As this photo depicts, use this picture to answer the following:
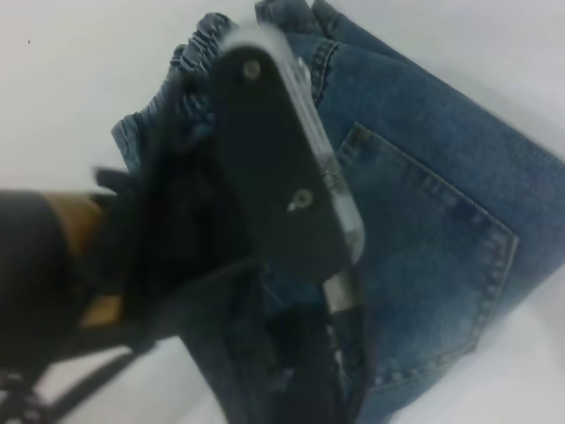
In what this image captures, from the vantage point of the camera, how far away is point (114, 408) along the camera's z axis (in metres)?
0.45

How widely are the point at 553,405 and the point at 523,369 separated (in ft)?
0.07

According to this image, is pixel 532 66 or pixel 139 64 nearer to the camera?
pixel 532 66

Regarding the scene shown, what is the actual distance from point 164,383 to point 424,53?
30.5 centimetres

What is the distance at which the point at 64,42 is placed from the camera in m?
0.51

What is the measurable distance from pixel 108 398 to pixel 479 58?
383 mm

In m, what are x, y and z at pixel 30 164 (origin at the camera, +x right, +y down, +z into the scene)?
(-0.238, -0.050, 0.522)

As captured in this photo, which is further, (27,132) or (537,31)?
(27,132)

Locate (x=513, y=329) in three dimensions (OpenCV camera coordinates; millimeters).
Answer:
(123, 59, 283)

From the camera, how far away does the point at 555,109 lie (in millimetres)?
290

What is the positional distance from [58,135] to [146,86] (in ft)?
0.38

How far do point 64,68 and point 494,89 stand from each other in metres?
0.38

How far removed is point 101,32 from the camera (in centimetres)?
47.9

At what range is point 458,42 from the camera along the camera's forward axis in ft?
1.05

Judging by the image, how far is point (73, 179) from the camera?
489 millimetres

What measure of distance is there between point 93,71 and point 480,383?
0.40 meters

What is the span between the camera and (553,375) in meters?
0.28

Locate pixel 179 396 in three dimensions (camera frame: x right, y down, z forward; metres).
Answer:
(-0.075, 0.138, 0.414)

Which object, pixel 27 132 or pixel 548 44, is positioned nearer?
pixel 548 44

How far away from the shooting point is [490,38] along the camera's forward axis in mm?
310

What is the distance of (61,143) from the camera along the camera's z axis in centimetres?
50.0
